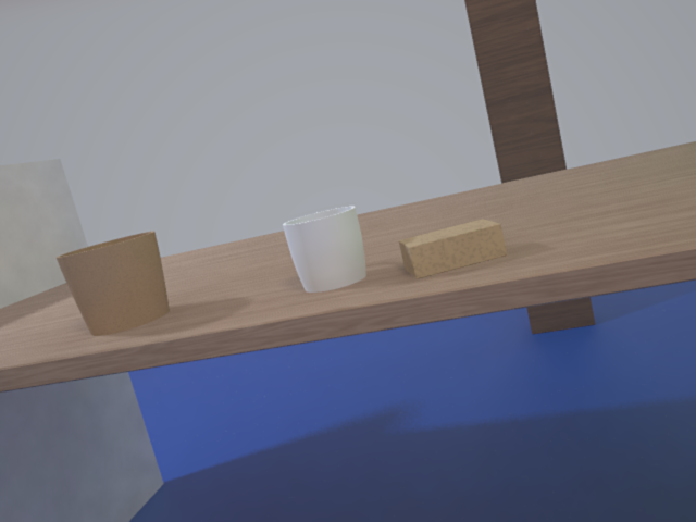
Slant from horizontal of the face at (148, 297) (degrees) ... 83 deg
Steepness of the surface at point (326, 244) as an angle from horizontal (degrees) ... 88 deg
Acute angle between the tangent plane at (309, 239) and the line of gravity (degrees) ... 1 deg
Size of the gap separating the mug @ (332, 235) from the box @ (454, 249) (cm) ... 4.5 centimeters
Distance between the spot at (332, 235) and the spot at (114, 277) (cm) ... 27.9 centimeters
